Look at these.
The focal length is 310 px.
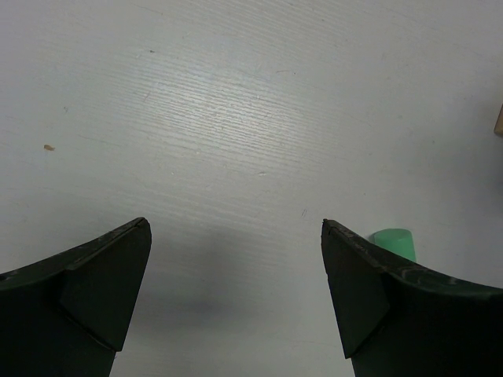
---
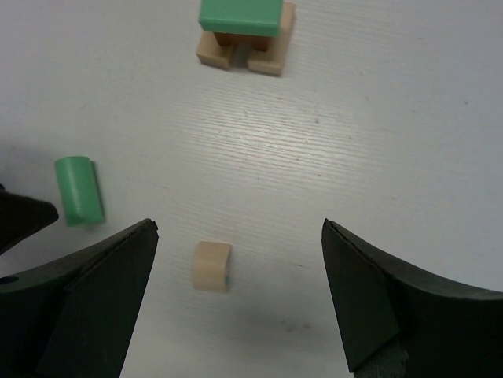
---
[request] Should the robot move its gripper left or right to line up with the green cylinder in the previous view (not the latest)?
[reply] right
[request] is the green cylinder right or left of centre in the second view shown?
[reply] left
